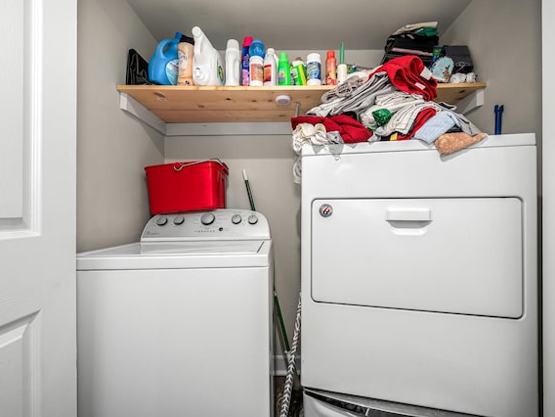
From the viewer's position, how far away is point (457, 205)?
88cm

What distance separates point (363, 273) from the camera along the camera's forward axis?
0.95 meters

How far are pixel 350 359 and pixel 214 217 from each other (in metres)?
1.11

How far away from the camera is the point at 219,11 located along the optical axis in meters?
1.51

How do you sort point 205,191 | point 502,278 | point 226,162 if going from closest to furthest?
point 502,278 → point 205,191 → point 226,162

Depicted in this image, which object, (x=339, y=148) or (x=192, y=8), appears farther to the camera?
(x=192, y=8)

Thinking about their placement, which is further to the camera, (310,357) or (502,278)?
(310,357)

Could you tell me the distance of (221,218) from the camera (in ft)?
5.43

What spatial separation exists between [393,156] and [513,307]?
67 cm

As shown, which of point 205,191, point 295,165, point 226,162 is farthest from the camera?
point 226,162

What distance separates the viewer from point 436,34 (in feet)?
4.82

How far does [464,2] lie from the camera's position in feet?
4.64

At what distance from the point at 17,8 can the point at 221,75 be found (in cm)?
96

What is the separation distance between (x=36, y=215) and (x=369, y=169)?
1.06m

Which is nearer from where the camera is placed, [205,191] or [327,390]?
[327,390]

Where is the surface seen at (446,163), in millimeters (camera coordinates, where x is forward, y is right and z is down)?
(887, 616, -162)

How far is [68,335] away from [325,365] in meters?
0.90

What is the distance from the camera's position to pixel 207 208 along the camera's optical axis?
158 centimetres

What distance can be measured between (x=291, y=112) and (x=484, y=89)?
3.70 ft

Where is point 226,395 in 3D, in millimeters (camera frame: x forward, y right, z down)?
(913, -184, 679)

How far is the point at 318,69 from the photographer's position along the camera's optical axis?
1431 mm

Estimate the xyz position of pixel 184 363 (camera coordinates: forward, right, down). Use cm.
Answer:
(91, -33, 56)

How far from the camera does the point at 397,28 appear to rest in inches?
64.0
